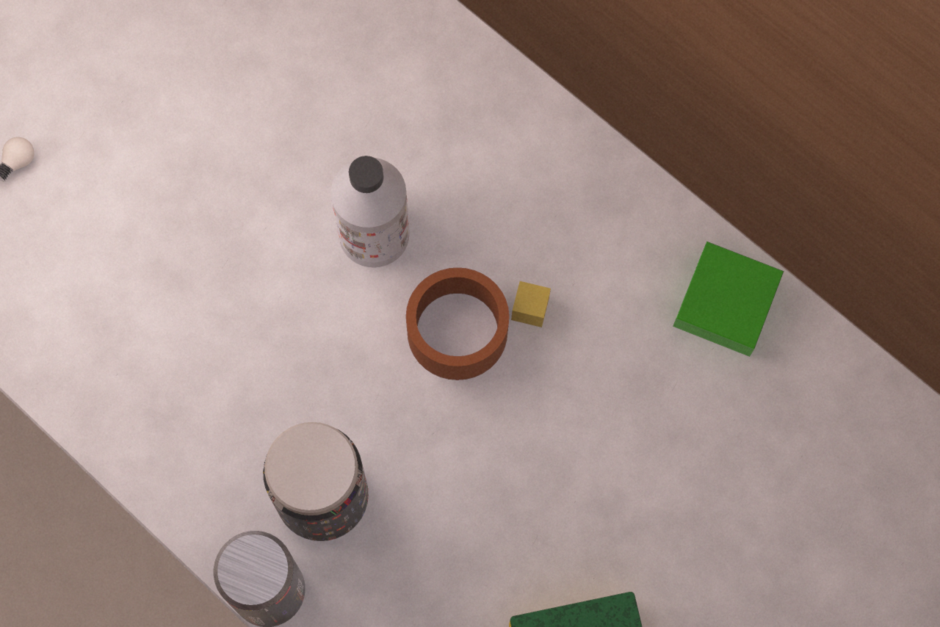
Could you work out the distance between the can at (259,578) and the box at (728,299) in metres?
Approximately 0.51 m.
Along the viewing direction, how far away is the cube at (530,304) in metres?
Approximately 1.51 m.
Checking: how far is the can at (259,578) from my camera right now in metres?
Approximately 1.33 m.
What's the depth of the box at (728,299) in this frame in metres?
Approximately 1.51 m.
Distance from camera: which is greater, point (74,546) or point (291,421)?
Point (74,546).
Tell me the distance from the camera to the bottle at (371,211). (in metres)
Approximately 1.43 m.
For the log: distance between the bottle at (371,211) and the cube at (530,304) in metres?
Approximately 0.18 m.
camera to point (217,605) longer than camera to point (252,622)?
Yes.
